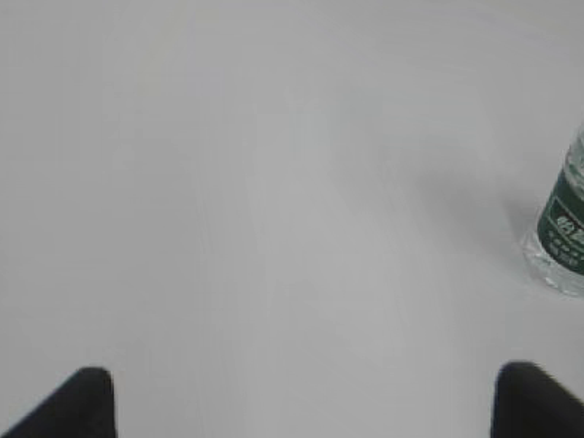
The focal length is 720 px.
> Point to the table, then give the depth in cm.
(x=259, y=171), 51 centimetres
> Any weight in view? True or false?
False.
